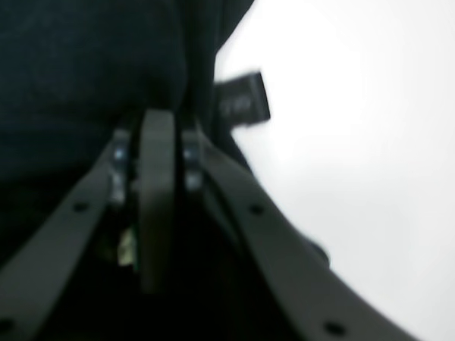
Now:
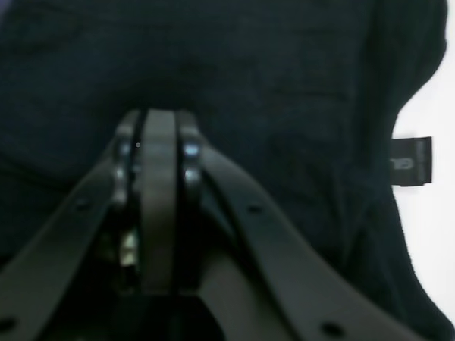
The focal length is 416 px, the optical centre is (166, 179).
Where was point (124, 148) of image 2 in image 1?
on the gripper
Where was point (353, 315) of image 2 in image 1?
on the gripper
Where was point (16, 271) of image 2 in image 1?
on the gripper
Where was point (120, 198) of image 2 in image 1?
on the gripper
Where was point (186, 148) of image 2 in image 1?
on the gripper
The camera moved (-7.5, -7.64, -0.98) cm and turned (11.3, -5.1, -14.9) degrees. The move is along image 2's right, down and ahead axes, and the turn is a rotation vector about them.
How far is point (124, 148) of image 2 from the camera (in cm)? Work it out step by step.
Match in image 1: it moves with the camera, so can't triangulate
Depth ~ 10.3 cm
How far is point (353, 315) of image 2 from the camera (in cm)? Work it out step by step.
Match in image 1: it moves with the camera, so can't triangulate
Depth ~ 6.0 cm
